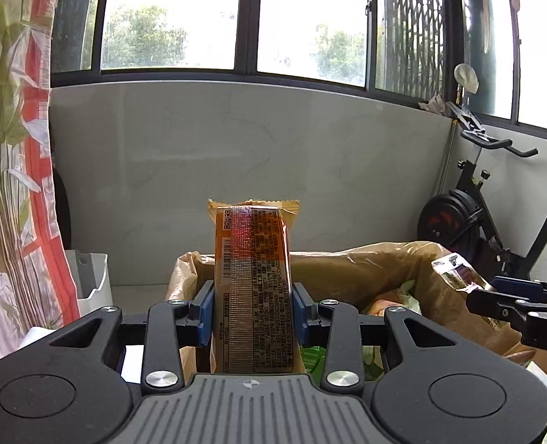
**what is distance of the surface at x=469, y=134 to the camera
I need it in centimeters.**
122.9 centimeters.

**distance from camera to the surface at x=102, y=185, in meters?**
1.224 meters.

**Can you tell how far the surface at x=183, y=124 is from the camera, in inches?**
49.6 inches.

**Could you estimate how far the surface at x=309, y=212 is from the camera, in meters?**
1.633 meters.

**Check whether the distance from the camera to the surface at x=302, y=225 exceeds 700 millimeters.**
Yes.

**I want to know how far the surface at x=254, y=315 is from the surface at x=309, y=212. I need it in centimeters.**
152.1 centimeters.

